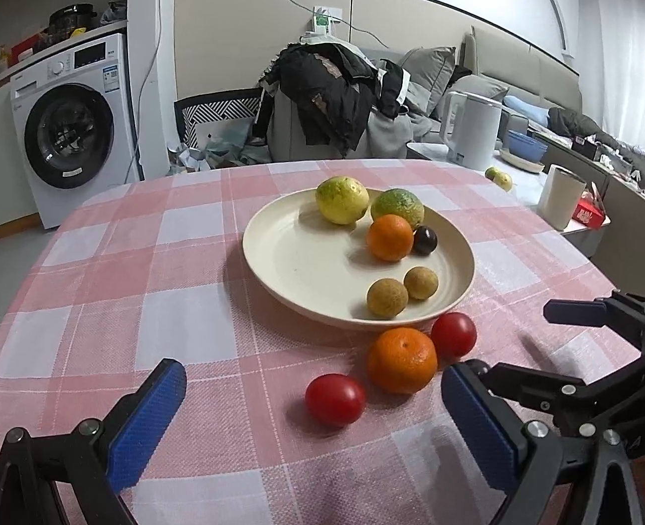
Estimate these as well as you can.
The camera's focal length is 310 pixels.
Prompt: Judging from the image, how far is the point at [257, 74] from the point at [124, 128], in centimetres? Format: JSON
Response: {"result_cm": 92}

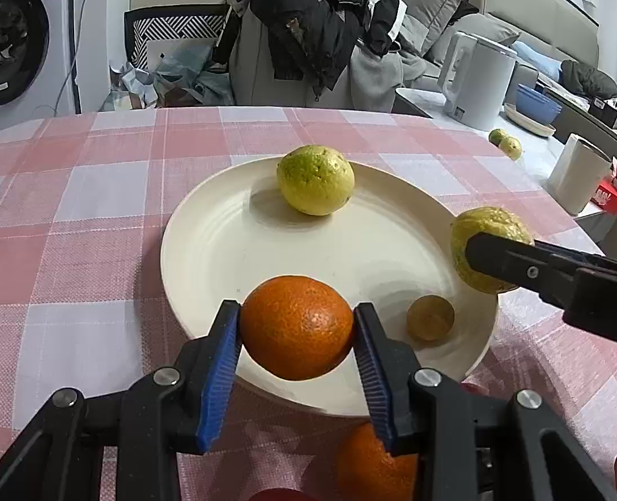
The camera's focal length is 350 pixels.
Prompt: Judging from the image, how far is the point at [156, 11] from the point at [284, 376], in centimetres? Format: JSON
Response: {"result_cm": 183}

